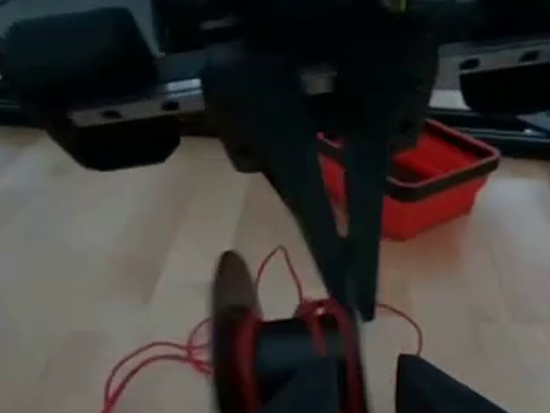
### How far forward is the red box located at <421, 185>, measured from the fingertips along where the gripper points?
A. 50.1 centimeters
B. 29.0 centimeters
B. 29.0 centimeters

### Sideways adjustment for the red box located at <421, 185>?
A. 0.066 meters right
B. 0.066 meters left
A. 0.066 meters right

